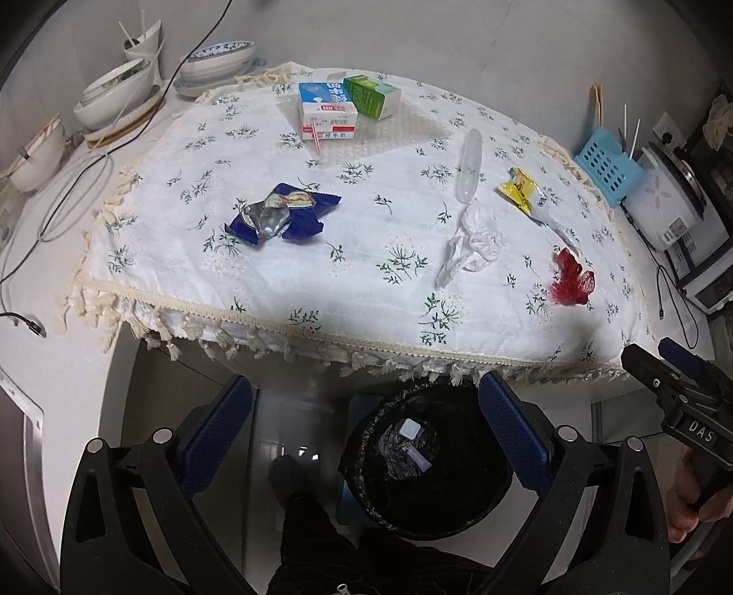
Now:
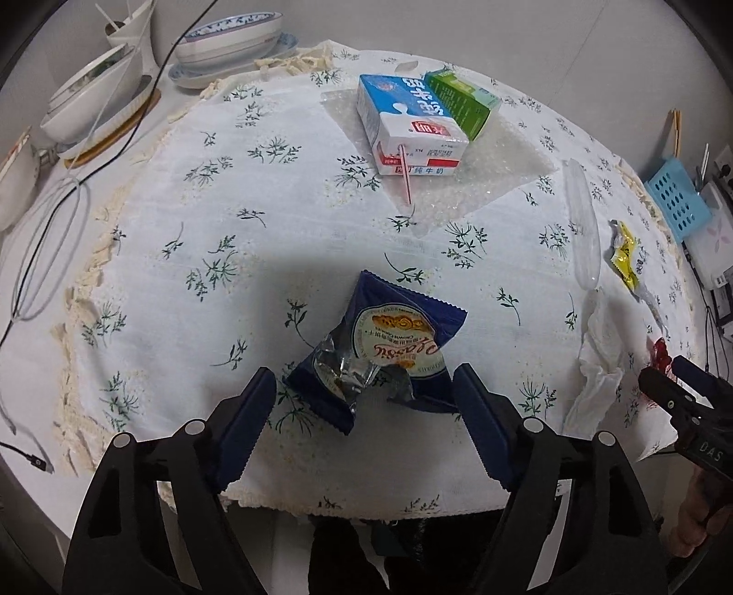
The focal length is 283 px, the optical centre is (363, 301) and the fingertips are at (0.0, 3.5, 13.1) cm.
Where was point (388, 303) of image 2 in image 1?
[291, 192]
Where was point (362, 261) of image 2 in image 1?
[282, 180]
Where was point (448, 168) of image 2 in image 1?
[348, 132]
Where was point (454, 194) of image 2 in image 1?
[353, 149]
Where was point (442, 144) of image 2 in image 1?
[339, 116]
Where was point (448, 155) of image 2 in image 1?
[345, 123]
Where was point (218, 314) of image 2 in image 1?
[196, 207]
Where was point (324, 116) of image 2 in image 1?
[276, 112]
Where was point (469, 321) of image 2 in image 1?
[346, 208]
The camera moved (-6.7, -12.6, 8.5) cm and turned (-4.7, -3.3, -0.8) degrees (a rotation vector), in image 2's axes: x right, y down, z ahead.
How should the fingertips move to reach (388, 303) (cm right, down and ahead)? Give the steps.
In image 1: (291, 192)
Lens distortion: too large to triangulate
Depth by eye: about 15.4 cm
Right of the camera = (x - centre x) * depth / focal length = (388 - 363) * 15.4 / 283 = 1.4 cm
Down from the camera = (y - centre y) * depth / focal length = (303 - 301) * 15.4 / 283 = 0.1 cm
Offset = (right, down, depth) - fingertips = (1.4, 0.1, 15.4) - (0.0, 3.5, 13.1) = (1.4, -3.4, 2.3) cm
Between the fingers? no
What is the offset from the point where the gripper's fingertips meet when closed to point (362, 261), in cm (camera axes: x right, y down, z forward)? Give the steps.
In image 1: (282, 180)
Lens distortion: too large to triangulate
Depth by eye: about 18.1 cm
Right of the camera = (x - centre x) * depth / focal length = (362 - 363) * 18.1 / 283 = -0.1 cm
Down from the camera = (y - centre y) * depth / focal length = (261 - 301) * 18.1 / 283 = -2.6 cm
Offset = (right, down, depth) - fingertips = (-0.1, -2.6, 18.1) - (0.0, 3.5, 13.1) = (-0.1, -6.1, 5.0) cm
Between the fingers? no
